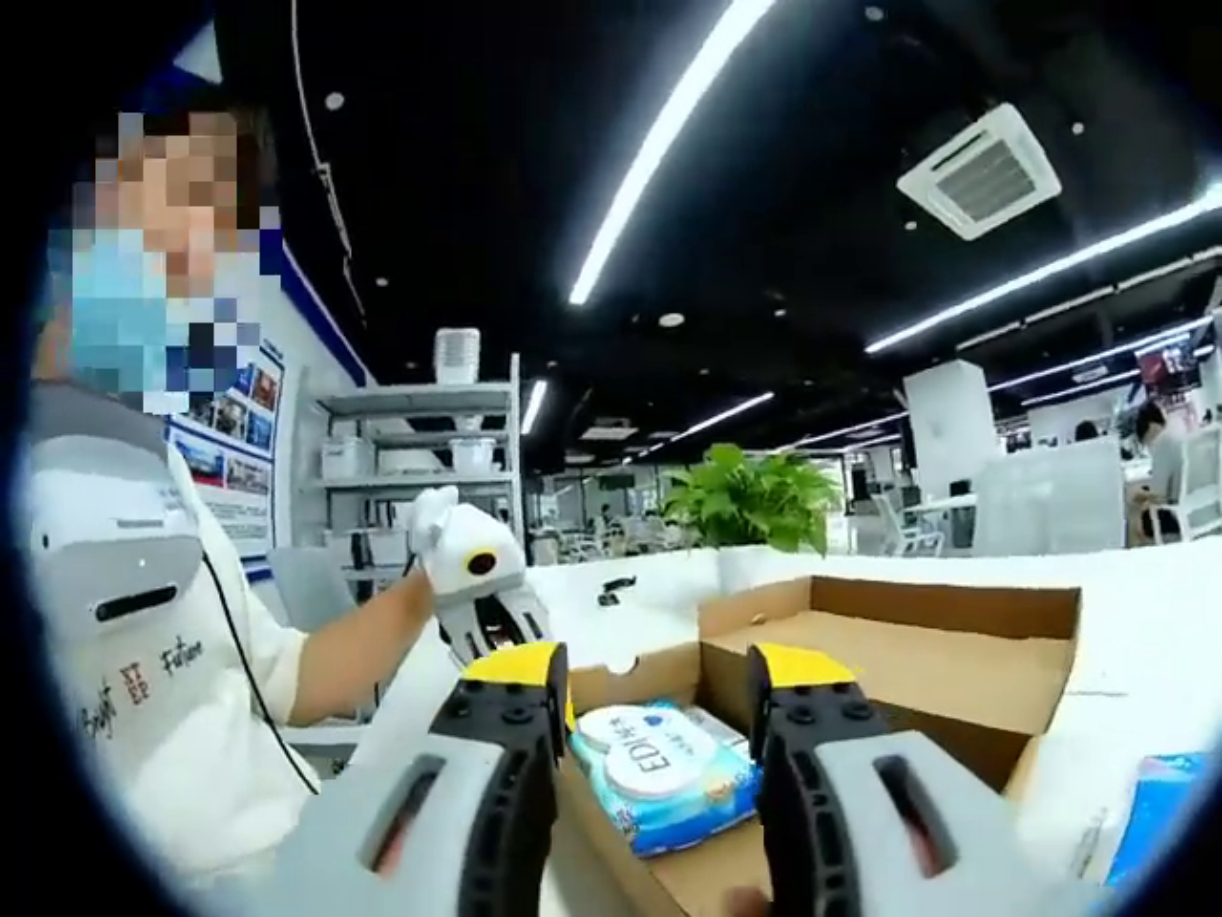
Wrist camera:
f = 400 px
Determine the 3D coordinates of the potted plant in the camera frame, defined as x forward, y left, z up, and express them in cm.
(73.5, -20.9, -6.3)

Give the 3D coordinates of the wipes pack relative to the camera origin, in cm, with the axis convention x forward, y left, z up.
(18.4, -0.9, -17.3)

